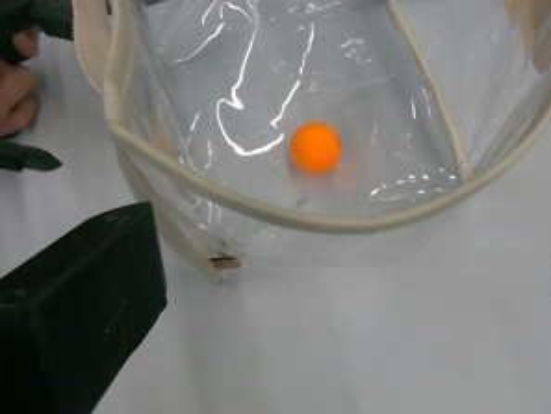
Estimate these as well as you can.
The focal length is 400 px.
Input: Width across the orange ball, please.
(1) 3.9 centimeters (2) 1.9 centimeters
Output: (1) 3.9 centimeters
